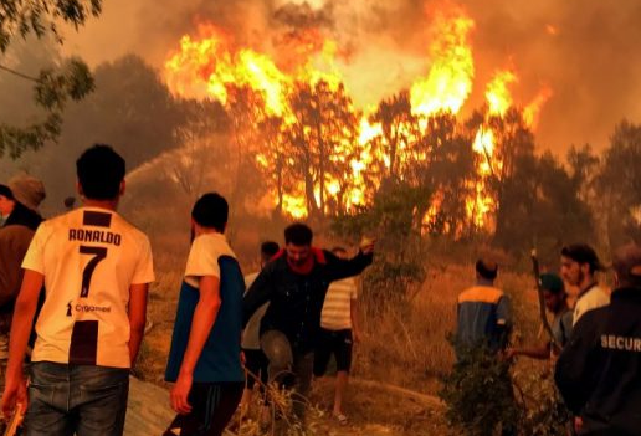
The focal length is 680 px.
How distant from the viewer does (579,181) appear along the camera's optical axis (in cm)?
3615

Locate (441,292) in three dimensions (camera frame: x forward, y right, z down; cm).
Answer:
(1787, 320, 196)

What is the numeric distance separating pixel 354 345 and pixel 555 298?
5383 millimetres

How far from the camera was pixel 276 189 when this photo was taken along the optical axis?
142 ft

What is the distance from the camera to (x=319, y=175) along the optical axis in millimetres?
40082

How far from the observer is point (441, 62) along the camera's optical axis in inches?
1521

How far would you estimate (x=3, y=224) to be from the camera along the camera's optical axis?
4.40m

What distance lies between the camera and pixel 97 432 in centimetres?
321

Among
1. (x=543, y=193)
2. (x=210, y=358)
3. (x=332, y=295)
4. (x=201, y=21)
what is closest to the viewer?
(x=210, y=358)

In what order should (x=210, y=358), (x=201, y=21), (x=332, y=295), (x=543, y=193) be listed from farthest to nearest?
(x=201, y=21), (x=543, y=193), (x=332, y=295), (x=210, y=358)

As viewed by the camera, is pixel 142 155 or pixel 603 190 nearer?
pixel 603 190

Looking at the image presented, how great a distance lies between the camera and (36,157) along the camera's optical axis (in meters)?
48.8

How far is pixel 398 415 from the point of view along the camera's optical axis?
870 cm

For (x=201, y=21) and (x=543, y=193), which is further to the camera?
(x=201, y=21)

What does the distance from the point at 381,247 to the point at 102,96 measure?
41.4 m

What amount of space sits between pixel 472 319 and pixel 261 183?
39.1 m

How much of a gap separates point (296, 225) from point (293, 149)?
1413 inches

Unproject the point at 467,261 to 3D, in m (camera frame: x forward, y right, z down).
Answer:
(29.91, 6.51, 1.91)

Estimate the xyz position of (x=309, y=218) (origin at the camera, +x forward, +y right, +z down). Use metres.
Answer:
(40.37, -0.62, -0.01)

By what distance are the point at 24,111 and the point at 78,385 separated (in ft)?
205

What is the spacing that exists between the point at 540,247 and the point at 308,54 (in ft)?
59.4

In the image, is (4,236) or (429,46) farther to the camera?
(429,46)

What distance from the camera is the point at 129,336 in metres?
3.34
